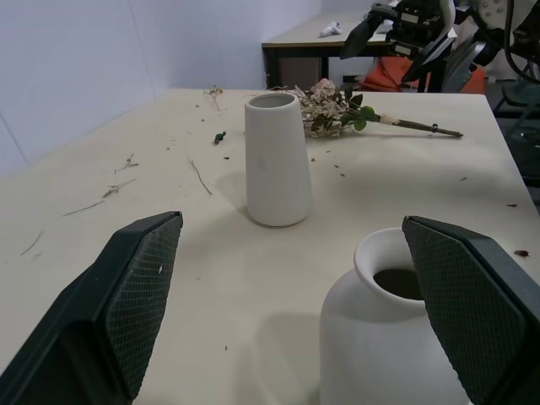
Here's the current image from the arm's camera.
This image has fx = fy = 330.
Input: Say the depth of the spot at (366, 337). A rough figure will do. Reply in plain English.
Output: Its depth is about 14 cm.
Input: Would you say the spot at (255, 175) or the spot at (132, 299) is farther from the camera? Reply in plain English.
Output: I think the spot at (255, 175).
Input: Check which of the spot at (354, 299) and the spot at (353, 116) is farther from the camera. Reply in plain English.
Output: The spot at (353, 116) is farther.
Input: delta depth the spot at (283, 247) vs the spot at (485, 392)? A rough figure will do. Reply in plain English.
Output: Around 27 cm, I think.
Input: Length of the straight line joining the spot at (353, 116) and the spot at (255, 175)? A rough figure will do. Reply in plain English.
Output: I'd say 27 cm.
